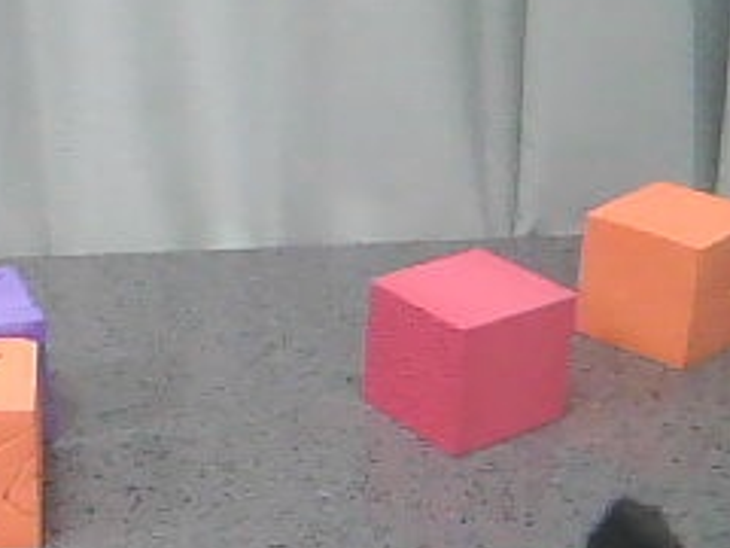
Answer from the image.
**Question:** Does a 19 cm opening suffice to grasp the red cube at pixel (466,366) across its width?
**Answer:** yep

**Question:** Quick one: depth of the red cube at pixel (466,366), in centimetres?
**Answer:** 60.5 cm.

